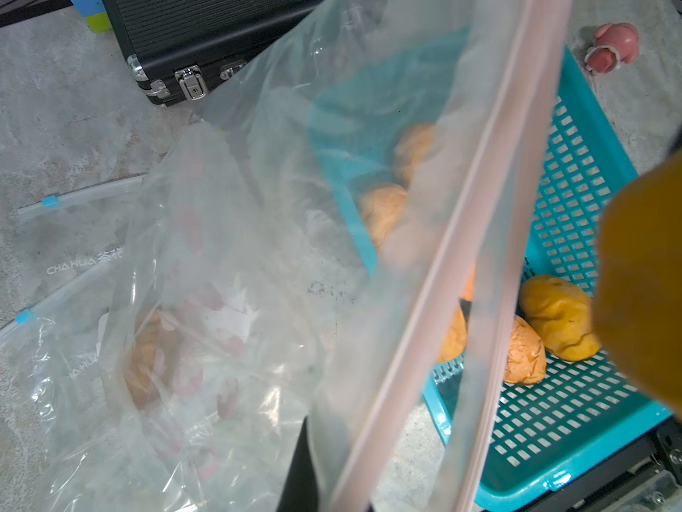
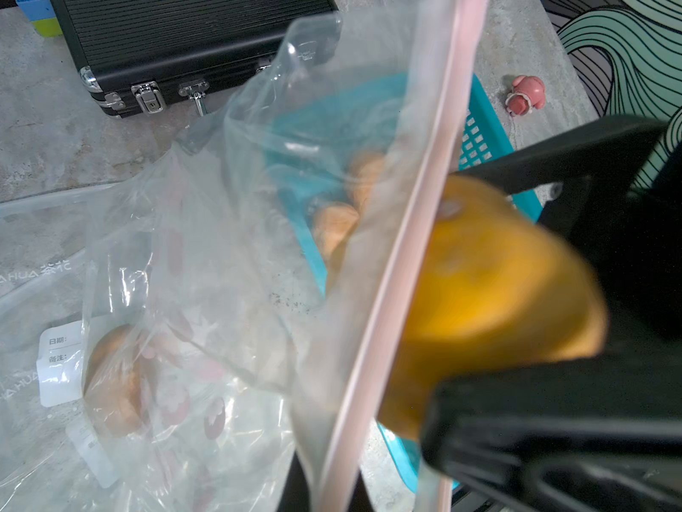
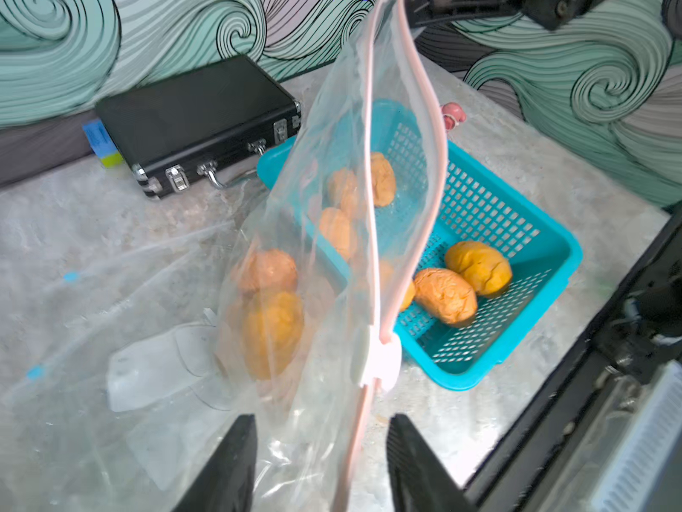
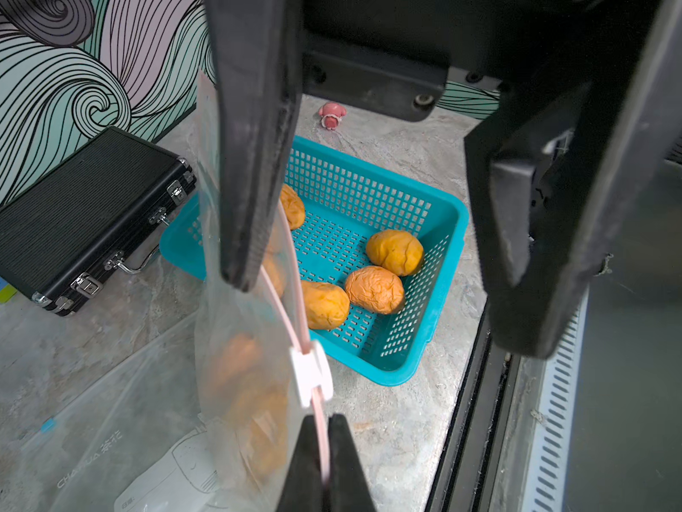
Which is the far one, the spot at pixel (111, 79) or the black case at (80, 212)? The spot at pixel (111, 79)
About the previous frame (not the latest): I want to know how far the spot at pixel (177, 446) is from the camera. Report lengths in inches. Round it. Roughly 12 inches
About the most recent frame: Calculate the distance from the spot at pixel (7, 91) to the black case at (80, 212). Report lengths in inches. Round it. Roughly 7 inches
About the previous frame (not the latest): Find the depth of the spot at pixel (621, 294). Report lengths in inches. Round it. Roughly 18 inches
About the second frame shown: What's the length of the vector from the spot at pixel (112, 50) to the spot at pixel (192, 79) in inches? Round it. Roughly 3 inches
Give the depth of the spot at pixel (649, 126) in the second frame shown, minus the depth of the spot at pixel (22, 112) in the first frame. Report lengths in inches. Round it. -9 inches
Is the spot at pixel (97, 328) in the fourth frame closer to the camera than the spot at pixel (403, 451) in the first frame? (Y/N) N
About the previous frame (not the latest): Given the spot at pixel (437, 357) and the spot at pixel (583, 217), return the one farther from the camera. The spot at pixel (583, 217)
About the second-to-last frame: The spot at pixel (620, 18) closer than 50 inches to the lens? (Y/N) Y
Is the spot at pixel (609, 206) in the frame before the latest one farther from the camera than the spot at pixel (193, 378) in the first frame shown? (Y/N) Y
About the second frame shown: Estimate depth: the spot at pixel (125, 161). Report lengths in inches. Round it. Roughly 13 inches
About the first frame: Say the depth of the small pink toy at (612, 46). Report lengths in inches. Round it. Roughly 16 inches
